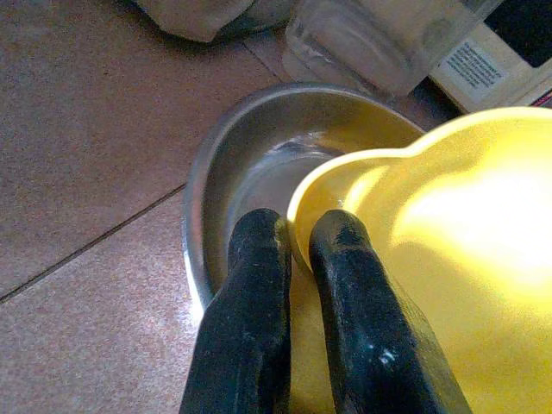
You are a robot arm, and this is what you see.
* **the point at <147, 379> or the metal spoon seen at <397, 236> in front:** not in view
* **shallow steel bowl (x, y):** <251, 156>
